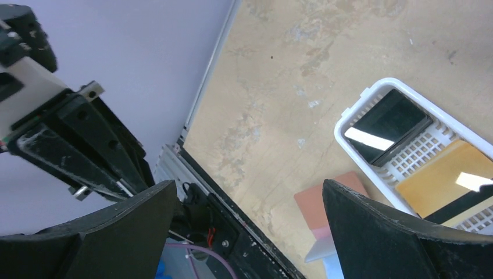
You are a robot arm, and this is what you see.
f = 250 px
Figure out whether the white tray seen at (x=392, y=175) lies left or right of the hand. Return JSON.
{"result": "right"}

What forward distance along the gripper's pointing direction separates the fingertips from the white tray seen at (x=392, y=175)? Measure in metres. Return JSON.
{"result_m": 0.113}

